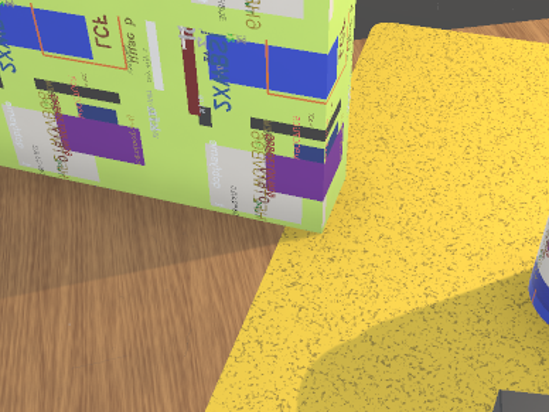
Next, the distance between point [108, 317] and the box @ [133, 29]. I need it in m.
0.170 m.
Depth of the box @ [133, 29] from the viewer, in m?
0.496 m.
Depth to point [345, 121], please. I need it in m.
0.554 m.
